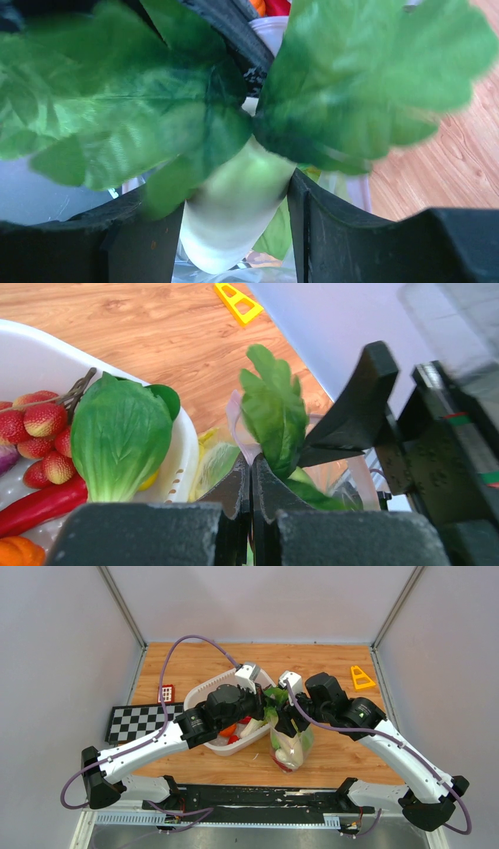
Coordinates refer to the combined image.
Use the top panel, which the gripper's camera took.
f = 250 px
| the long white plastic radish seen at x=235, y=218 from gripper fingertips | 31 millimeters |
